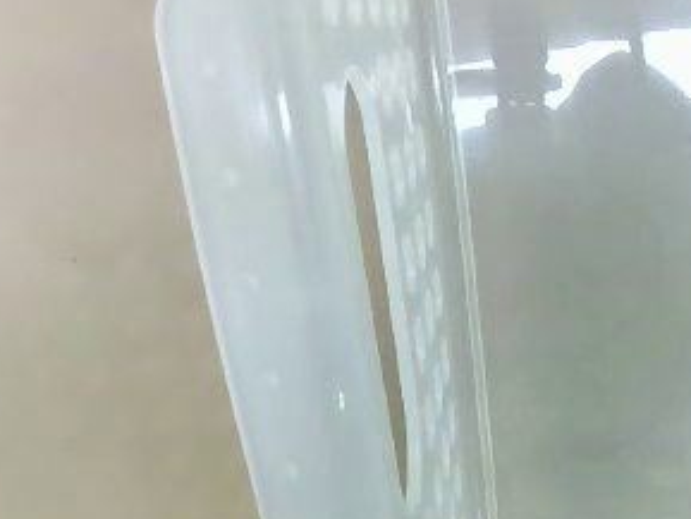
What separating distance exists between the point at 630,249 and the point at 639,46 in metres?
0.039

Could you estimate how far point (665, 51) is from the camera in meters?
0.148

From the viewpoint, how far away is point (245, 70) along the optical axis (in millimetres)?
78

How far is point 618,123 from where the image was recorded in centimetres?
15.4

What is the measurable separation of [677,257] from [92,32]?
125 millimetres

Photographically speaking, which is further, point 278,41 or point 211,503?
point 211,503

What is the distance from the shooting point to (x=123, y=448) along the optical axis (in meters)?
0.197

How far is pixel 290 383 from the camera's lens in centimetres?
8.4

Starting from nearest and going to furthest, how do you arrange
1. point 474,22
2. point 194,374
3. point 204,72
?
point 204,72, point 474,22, point 194,374

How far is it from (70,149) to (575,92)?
0.103 metres

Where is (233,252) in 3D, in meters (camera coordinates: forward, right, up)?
(0.080, -0.010, 0.001)

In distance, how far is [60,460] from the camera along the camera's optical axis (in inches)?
7.97

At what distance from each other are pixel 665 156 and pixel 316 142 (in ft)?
0.306

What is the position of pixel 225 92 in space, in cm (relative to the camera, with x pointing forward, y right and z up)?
(7.7, -1.1, 1.5)

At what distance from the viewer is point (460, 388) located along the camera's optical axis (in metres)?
0.167

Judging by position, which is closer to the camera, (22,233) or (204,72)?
(204,72)

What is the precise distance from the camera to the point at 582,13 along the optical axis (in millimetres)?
150

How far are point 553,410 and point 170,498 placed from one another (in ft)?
0.302

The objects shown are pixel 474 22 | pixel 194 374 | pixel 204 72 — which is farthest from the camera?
pixel 194 374

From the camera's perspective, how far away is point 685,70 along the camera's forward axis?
0.148 m

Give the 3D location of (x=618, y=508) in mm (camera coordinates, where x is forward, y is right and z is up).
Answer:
(177, 60, -54)

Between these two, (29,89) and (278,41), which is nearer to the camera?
(278,41)
